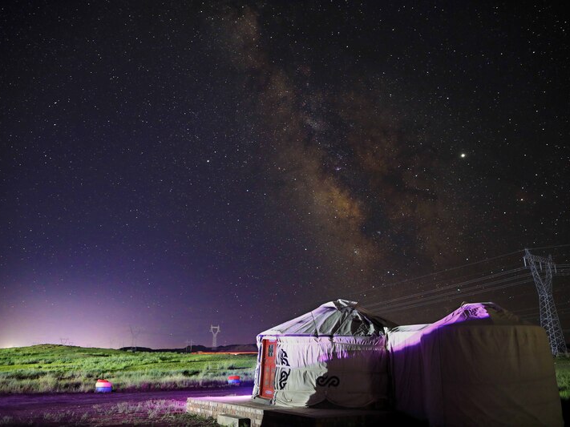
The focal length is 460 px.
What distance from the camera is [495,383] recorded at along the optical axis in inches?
368

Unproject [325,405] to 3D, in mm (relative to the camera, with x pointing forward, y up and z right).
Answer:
(11080, -4693, 997)

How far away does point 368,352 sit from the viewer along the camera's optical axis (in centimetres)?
1153

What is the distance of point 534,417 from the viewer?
932 cm

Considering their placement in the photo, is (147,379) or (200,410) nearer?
(200,410)

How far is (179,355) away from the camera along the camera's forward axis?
57583mm

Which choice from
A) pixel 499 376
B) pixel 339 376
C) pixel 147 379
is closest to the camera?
pixel 499 376

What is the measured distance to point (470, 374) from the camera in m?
9.40

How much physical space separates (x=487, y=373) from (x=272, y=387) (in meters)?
5.62

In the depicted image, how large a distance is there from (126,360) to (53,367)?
9.14 metres

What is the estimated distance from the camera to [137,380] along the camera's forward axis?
22.4 metres

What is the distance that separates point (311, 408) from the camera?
36.1 ft

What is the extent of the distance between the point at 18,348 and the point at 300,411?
6407 centimetres

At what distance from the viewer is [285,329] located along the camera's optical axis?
13.0 meters

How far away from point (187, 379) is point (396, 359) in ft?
51.3

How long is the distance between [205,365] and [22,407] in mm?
23323

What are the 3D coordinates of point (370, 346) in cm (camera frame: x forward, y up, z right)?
(1159, -340, 219)

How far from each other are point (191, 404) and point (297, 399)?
3.23 meters

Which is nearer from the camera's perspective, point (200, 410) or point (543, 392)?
point (543, 392)

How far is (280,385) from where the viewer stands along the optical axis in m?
11.9

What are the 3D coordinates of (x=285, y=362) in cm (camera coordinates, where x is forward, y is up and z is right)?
(1208, -397, 2)

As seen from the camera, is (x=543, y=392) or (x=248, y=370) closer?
(x=543, y=392)

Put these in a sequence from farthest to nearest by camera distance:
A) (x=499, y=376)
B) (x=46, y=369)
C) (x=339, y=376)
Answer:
(x=46, y=369), (x=339, y=376), (x=499, y=376)
